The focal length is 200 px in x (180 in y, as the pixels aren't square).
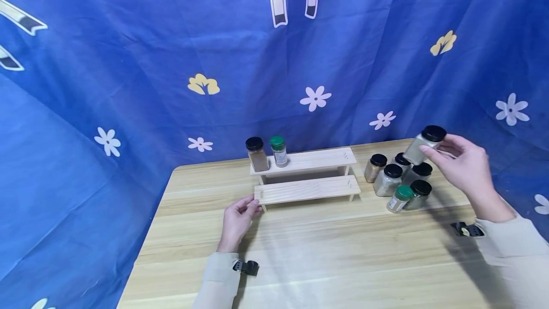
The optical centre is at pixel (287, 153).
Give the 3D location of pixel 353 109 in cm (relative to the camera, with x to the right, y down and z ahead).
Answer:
(20.8, -15.3, 63.6)

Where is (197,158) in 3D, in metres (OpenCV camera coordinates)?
(-0.326, 0.020, 0.731)

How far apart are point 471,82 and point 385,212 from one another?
1.567 feet

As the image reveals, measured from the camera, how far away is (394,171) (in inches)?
21.29

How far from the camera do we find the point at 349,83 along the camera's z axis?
544 mm

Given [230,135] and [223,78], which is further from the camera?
[230,135]

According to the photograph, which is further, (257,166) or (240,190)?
(240,190)

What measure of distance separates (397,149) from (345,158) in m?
0.288

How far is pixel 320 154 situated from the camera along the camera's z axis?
0.593 meters

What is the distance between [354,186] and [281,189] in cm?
20.8

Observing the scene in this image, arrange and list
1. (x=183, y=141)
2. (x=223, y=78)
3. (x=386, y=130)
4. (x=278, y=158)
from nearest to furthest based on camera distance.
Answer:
(x=223, y=78) → (x=278, y=158) → (x=183, y=141) → (x=386, y=130)

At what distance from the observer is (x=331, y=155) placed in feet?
1.914

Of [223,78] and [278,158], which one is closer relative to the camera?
[223,78]

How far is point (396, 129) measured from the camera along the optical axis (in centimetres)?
73.3

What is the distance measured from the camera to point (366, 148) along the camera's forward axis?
0.744 meters

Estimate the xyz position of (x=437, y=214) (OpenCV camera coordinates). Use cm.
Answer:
(41.1, 18.3, 55.5)

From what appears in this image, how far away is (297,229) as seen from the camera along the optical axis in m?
0.544

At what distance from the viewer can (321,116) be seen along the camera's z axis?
24.60 inches

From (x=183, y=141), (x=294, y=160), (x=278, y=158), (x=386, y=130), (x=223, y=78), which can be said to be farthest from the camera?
(x=386, y=130)

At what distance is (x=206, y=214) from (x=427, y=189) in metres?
0.604

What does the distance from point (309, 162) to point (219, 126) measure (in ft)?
0.951

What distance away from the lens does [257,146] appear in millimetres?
497

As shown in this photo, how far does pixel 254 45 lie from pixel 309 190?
0.416 meters
